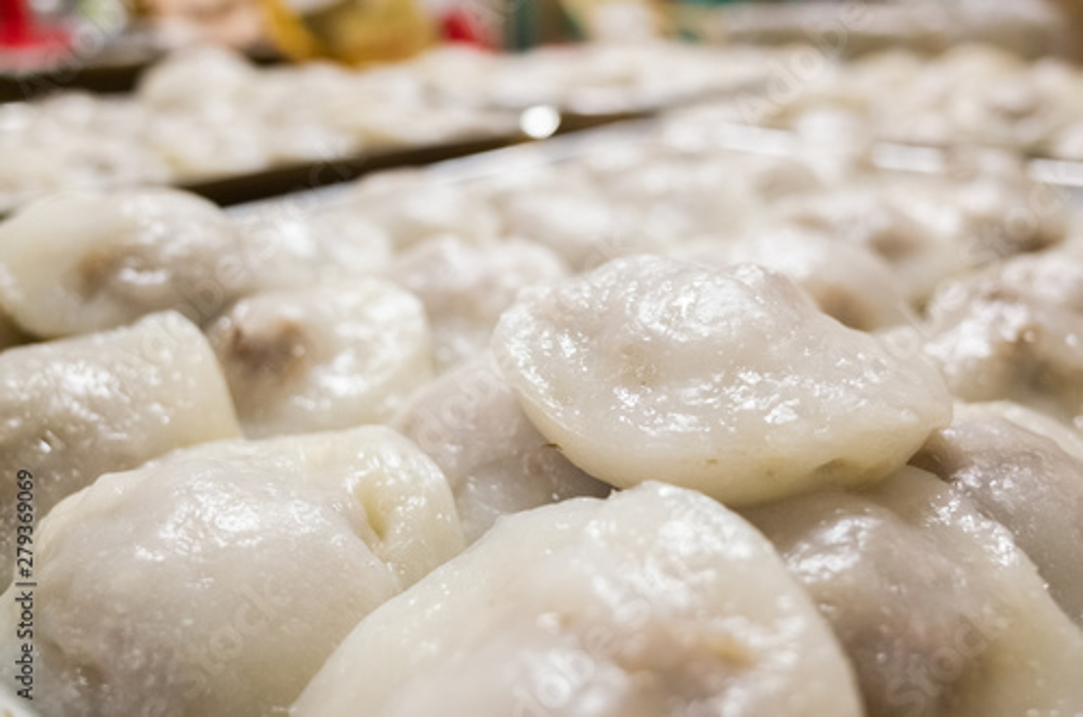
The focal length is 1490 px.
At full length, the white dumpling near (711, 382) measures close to 2.0 inches.
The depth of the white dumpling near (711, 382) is 6.6 inches.
